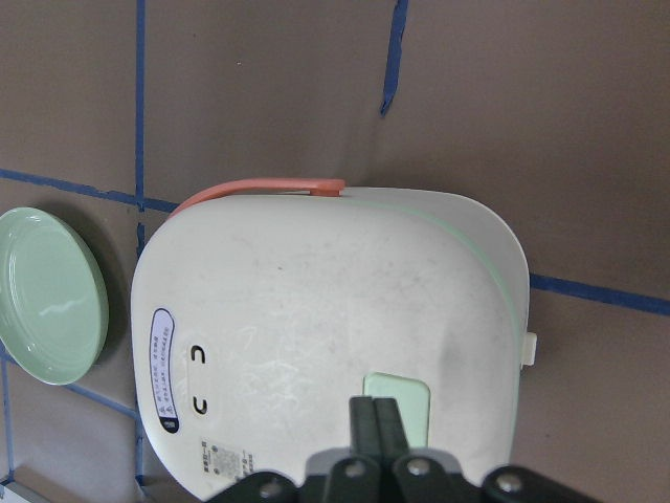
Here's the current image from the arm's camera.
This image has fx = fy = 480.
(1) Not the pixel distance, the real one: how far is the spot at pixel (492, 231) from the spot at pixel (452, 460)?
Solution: ~14.1 centimetres.
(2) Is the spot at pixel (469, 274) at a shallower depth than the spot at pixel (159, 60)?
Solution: Yes.
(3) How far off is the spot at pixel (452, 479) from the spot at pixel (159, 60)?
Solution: ~43.0 centimetres.
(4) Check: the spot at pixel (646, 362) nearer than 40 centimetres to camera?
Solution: Yes.
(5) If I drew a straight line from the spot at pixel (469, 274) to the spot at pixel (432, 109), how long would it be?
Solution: ~19.3 centimetres.
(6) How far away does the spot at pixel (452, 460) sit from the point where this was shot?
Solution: ~14.8 centimetres.
